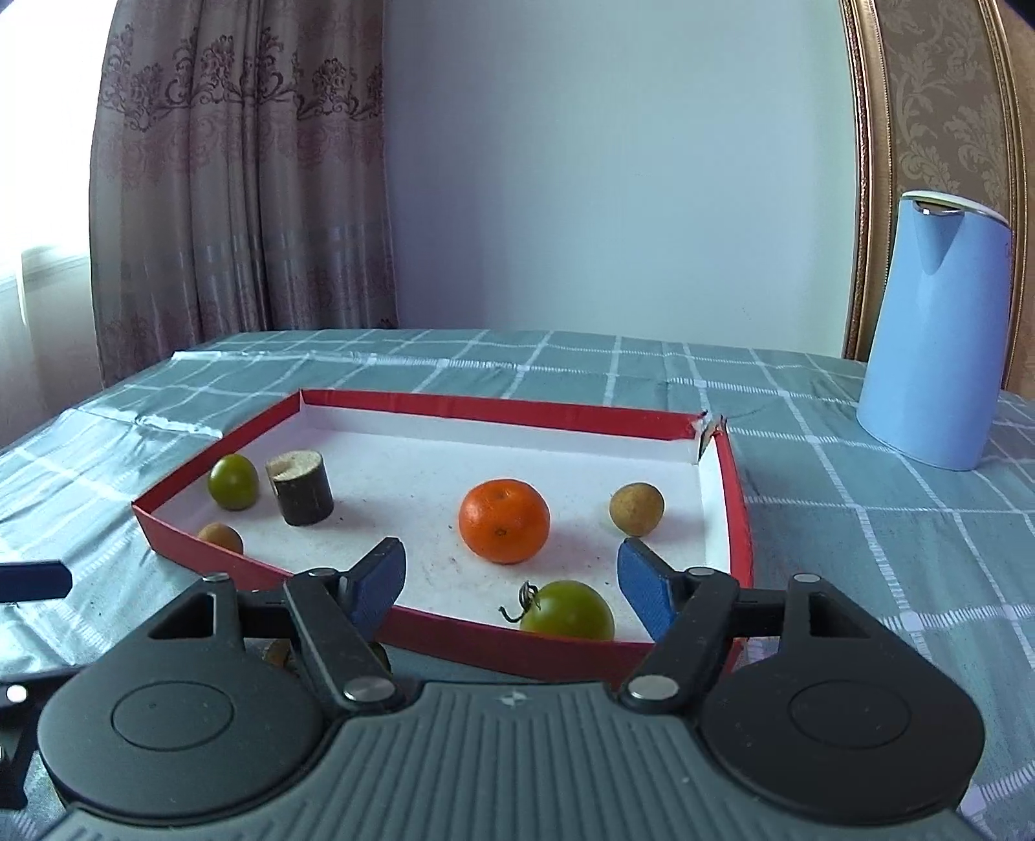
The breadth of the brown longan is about 29 millimeters.
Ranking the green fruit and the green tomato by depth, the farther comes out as the green fruit.
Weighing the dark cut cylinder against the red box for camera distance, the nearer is the dark cut cylinder.
